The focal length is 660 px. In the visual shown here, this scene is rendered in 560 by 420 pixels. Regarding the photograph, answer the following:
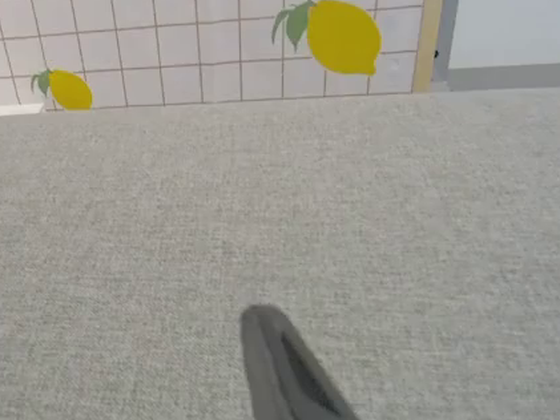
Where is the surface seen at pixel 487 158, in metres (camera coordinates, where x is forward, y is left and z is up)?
(0.258, -0.069, 0.017)

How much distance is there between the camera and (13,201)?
0.766 ft

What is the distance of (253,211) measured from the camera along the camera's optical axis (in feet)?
0.743

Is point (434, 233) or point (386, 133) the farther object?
point (386, 133)

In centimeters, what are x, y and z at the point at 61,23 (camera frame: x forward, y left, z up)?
(76.2, 25.3, 22.5)

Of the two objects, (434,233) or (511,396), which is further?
(434,233)

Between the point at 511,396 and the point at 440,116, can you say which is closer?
the point at 511,396

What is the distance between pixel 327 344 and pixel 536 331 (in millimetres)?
49

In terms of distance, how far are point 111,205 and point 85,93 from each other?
622mm

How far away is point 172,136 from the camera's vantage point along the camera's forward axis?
282 mm

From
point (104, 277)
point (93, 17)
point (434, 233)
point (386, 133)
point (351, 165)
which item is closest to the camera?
point (104, 277)

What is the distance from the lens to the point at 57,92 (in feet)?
2.660

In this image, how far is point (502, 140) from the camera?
0.273 metres

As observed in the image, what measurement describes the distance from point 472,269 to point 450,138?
8.7 centimetres

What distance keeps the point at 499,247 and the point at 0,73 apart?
28.95 inches

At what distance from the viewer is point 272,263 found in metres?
0.202

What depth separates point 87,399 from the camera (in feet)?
0.505

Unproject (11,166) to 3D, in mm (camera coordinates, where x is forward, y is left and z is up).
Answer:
(259, 109, 19)

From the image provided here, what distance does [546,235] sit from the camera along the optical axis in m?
0.216

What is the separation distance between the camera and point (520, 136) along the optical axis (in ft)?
0.913

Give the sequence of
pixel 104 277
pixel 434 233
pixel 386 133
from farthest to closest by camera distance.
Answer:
pixel 386 133 > pixel 434 233 > pixel 104 277

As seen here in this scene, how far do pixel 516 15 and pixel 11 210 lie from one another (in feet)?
2.819

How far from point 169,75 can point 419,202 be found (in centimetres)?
61.8
